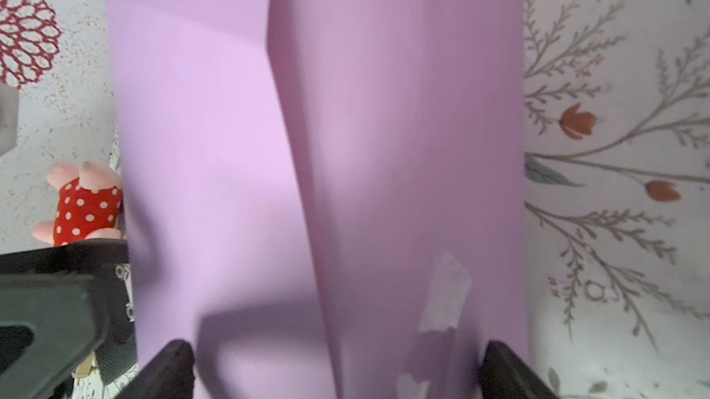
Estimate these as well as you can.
Operator: Relative move from jaws to the paper located at (x=316, y=25)?
(a) 4 millimeters left, 76 millimeters down, 9 millimeters forward
(b) 4 millimeters left, 76 millimeters up, 9 millimeters forward
Robot: b
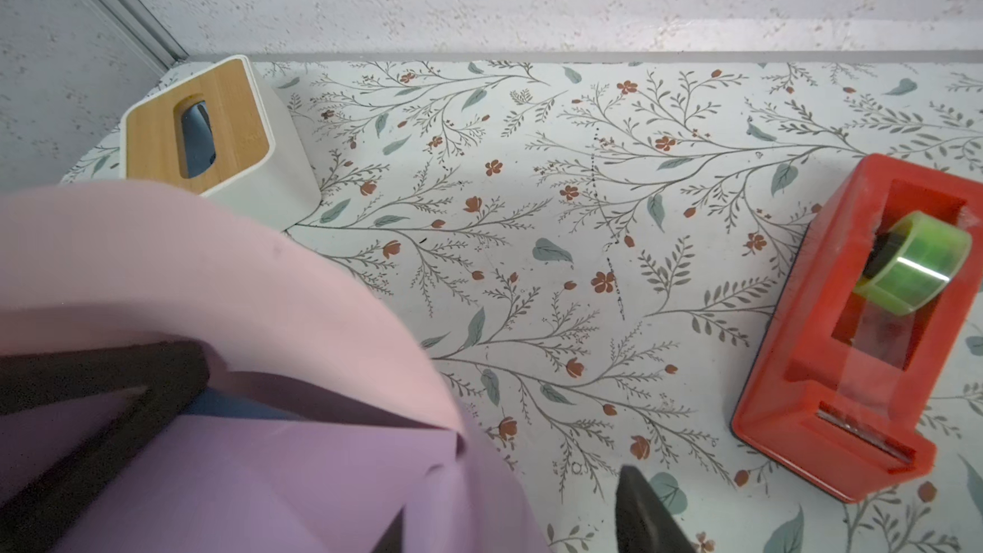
Operator: Relative move from jaws to the red tape dispenser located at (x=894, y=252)?
(a) 162 millimeters left, 20 millimeters up, 95 millimeters forward
(b) 162 millimeters left, 20 millimeters down, 95 millimeters forward
(c) 162 millimeters right, 20 millimeters up, 95 millimeters forward
(d) 162 millimeters right, 20 millimeters down, 95 millimeters forward
Robot: c
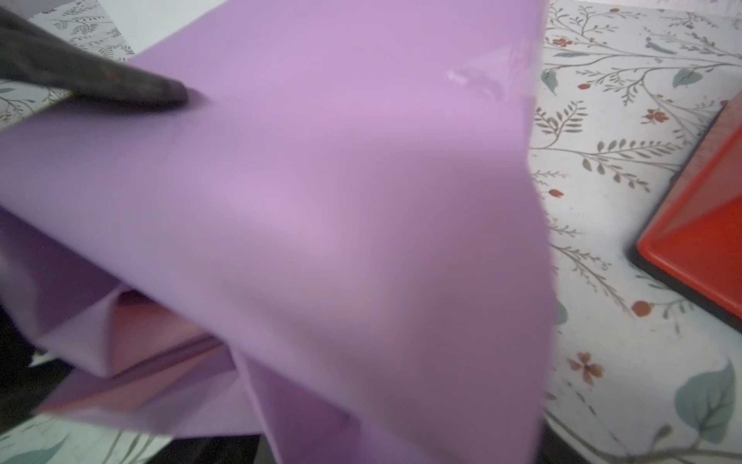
Operator: Relative move from jaws to the red tape dispenser?
(a) 123 millimeters left, 36 millimeters down, 29 millimeters forward
(b) 123 millimeters right, 36 millimeters down, 29 millimeters forward
(c) 123 millimeters left, 36 millimeters up, 29 millimeters forward
(d) 123 millimeters right, 36 millimeters up, 29 millimeters forward
Robot: d
